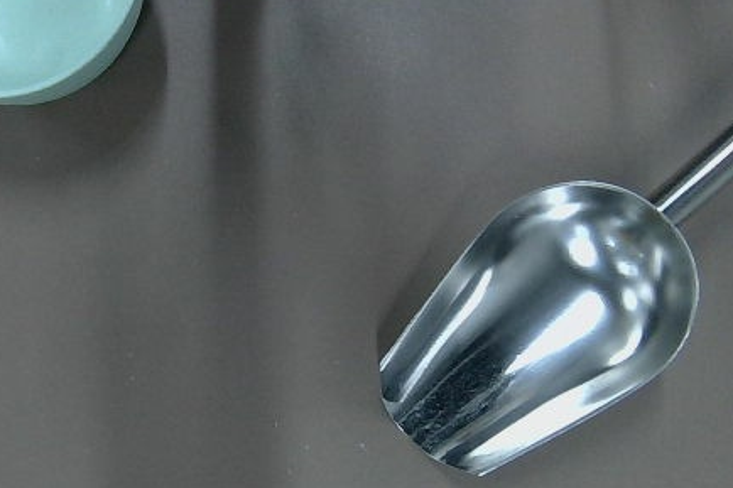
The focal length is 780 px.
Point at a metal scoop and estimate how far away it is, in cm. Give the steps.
Pixel: (568, 306)
Edges: (562, 184), (664, 367)
Size in pixels = √((664 - 562)² + (367 - 184)²) = 210 px
Physical size ≈ 9.1 cm
Distance from the camera = focal length · physical size / size in pixels = 780 · 9.1 / 210 = 33.8 cm
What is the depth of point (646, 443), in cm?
37.0
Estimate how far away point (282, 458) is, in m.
0.389
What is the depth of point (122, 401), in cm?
39.9
